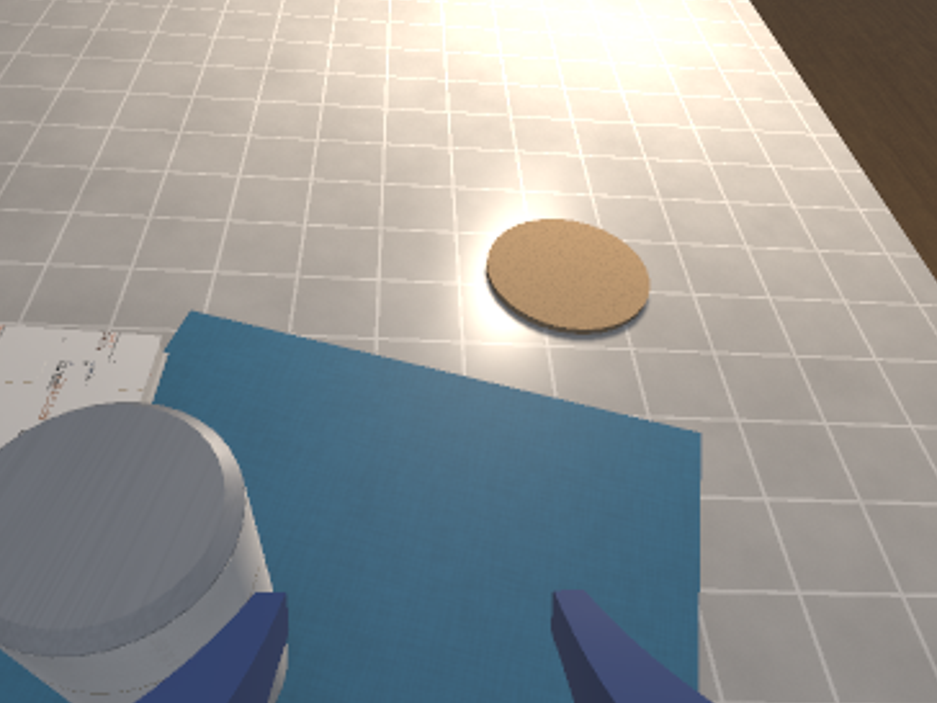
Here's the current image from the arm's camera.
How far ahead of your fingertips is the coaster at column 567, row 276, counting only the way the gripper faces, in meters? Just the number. 0.270
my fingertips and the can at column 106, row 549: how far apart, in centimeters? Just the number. 7.0
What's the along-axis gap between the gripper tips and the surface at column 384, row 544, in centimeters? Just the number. 13.4
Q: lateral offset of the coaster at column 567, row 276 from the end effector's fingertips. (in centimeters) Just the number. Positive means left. -8.7
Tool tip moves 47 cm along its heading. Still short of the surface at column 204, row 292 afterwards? No
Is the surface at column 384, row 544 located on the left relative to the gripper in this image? Yes
